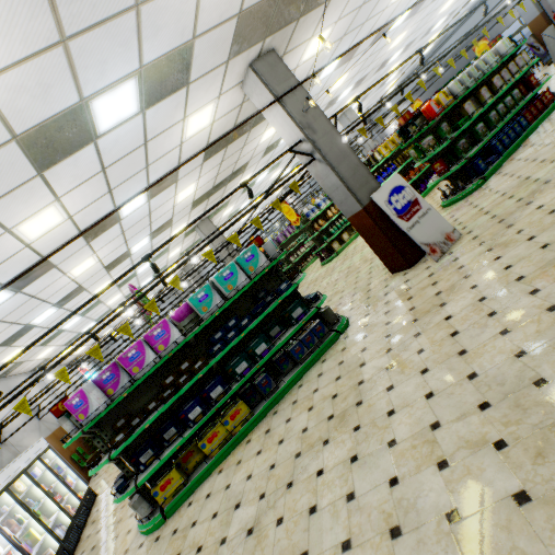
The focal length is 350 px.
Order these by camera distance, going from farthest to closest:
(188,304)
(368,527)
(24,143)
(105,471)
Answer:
(105,471) > (188,304) > (24,143) > (368,527)

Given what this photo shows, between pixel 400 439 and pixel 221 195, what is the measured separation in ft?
40.8

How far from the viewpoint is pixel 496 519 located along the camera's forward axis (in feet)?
6.96

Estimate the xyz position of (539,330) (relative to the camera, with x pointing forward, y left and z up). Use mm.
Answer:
(3275, -2383, -490)

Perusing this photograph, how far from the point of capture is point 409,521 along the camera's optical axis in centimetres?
249

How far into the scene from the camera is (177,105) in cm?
609

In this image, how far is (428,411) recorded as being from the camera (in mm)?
3340

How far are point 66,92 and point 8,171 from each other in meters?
1.27

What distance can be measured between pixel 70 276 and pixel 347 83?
12.2 metres

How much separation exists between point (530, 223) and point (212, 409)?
557cm

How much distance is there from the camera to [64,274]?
8575 millimetres

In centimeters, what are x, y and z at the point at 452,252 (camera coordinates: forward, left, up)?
(638, -309, 43)

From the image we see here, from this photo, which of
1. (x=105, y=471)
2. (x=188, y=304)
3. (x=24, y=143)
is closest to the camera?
(x=24, y=143)

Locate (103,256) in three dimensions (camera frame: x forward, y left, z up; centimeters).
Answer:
(970, 490, 56)

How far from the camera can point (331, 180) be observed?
23.6 ft

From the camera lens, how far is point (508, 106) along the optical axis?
947 cm

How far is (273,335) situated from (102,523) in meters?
5.67

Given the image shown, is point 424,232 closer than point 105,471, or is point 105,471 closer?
point 424,232

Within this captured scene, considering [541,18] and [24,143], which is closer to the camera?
[24,143]

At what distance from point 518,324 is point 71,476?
37.5 feet

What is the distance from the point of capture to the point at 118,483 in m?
5.34

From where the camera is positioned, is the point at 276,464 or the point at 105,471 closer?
the point at 276,464

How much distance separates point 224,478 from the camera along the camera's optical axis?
16.5 feet
